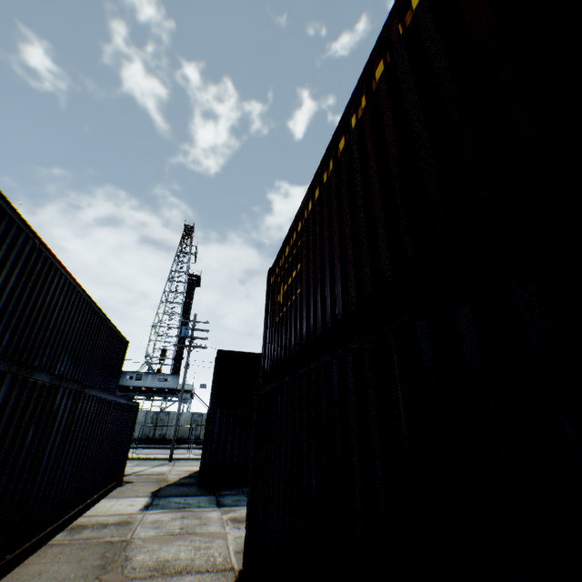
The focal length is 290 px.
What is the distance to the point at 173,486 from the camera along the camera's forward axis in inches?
448

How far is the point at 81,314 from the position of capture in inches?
365

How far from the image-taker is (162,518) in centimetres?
748

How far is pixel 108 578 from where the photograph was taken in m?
4.57

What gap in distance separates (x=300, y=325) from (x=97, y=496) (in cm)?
933

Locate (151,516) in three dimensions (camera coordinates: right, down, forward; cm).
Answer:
(-365, 591, 761)

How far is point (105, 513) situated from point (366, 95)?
432 inches

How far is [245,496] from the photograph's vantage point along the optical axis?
998cm

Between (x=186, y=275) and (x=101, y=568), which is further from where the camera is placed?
(x=186, y=275)

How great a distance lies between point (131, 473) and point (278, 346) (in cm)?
1345

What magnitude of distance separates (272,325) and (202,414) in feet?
108

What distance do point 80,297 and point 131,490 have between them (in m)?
7.13

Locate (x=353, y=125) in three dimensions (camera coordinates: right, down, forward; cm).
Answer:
(74, -197, 347)

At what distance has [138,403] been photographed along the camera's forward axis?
1257 cm

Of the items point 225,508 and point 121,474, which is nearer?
point 225,508

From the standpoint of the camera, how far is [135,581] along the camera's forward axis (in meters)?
4.51

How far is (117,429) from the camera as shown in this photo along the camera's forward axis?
997 centimetres

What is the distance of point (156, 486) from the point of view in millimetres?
11305

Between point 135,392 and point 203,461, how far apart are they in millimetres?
35856

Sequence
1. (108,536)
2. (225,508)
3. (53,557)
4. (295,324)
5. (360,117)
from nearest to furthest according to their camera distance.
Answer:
(360,117) → (295,324) → (53,557) → (108,536) → (225,508)

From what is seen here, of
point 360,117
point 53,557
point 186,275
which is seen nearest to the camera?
point 360,117

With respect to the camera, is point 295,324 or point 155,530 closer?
point 295,324

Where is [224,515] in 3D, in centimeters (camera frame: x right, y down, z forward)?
(-182, 611, 793)
